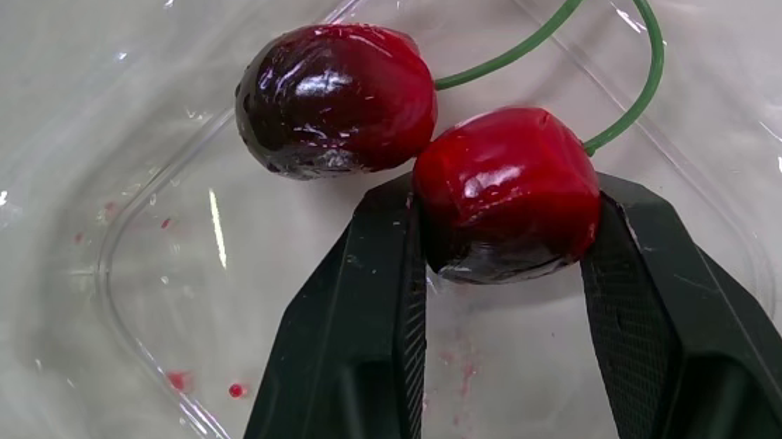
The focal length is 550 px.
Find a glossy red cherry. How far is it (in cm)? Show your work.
Position in the image: (334, 98)
Edges: (236, 111), (434, 87)
Apparent size = √((434 − 236)² + (111 − 87)²) = 199 px
Physical size ≈ 3.2 cm
Distance from the camera = focal length × physical size ÷ apparent size = 550 × 3.2 ÷ 199 = 8.8 cm
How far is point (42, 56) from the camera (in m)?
0.10
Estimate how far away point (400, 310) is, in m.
0.06
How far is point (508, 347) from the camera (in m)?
0.10
